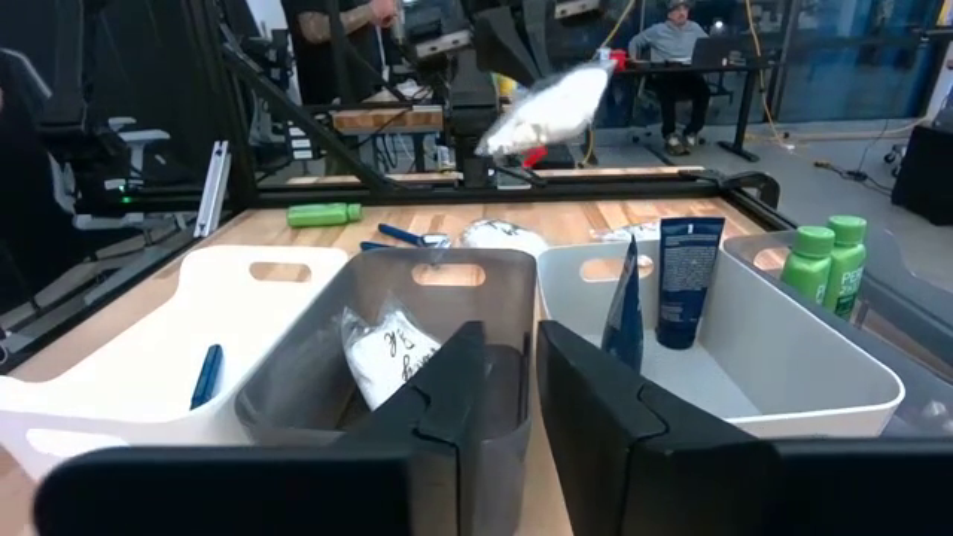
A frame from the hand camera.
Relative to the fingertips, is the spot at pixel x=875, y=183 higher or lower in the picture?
higher
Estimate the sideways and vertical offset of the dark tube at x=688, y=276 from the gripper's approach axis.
right: 147 millimeters, down: 76 millimeters
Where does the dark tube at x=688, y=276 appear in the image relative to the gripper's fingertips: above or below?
above
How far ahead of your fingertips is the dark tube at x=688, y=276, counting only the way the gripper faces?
about 234 millimeters
